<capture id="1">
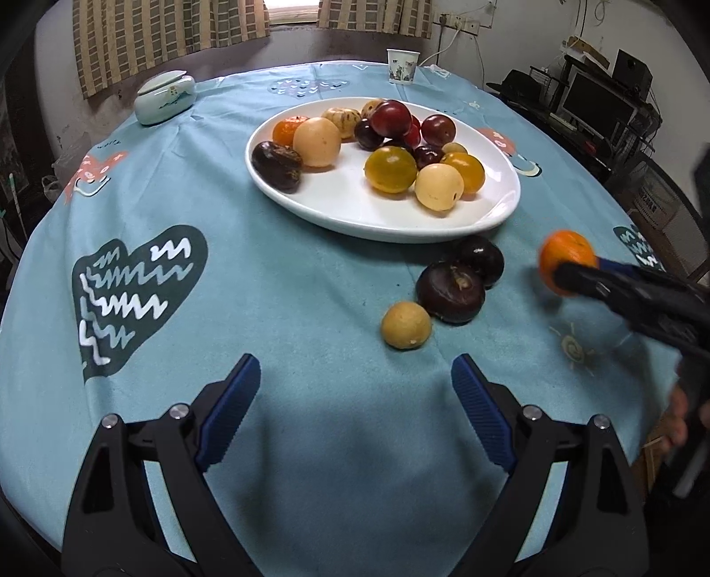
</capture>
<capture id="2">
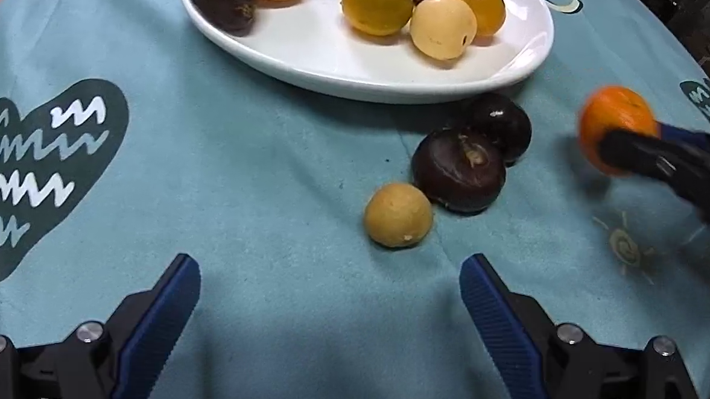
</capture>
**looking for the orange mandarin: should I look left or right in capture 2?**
Right.

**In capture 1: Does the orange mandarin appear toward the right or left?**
Right.

